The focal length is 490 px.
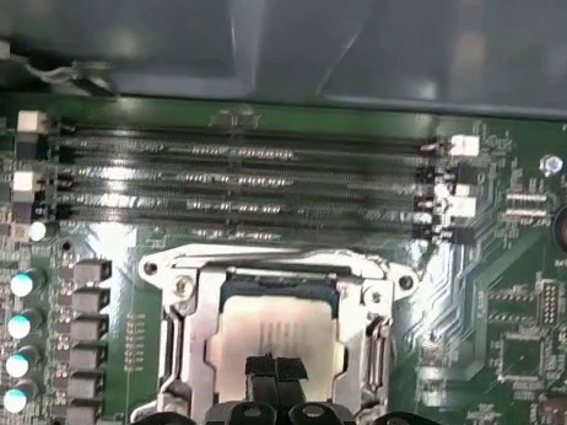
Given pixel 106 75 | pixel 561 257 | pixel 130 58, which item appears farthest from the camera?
pixel 561 257

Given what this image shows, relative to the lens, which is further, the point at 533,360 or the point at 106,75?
the point at 533,360

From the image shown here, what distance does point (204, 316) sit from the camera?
6.91 inches

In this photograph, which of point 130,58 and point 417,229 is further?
point 417,229

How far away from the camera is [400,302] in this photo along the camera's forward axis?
0.617 feet

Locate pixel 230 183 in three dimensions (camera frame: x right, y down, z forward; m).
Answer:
(-0.020, -0.011, 0.180)

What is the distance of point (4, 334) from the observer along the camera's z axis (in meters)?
0.18

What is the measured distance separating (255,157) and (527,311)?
0.12 metres

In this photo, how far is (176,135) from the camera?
0.584 feet

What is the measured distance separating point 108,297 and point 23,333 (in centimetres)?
3.2

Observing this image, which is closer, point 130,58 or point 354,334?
point 130,58

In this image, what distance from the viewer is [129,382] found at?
181 mm

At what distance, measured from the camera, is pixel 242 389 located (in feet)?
0.57

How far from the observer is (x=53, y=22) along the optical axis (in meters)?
0.12

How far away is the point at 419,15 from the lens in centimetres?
9.9

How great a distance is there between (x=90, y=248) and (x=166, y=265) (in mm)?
30

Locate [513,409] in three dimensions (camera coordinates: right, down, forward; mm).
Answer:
(87, 75, 193)

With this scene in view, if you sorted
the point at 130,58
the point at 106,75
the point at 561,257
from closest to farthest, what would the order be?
the point at 130,58, the point at 106,75, the point at 561,257

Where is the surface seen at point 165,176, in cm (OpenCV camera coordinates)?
(-4.4, -1.4, 17.8)

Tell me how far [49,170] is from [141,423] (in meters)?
0.10

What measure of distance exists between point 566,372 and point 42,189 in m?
0.21

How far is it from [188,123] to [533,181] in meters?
0.13

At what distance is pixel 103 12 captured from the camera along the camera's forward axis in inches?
4.31
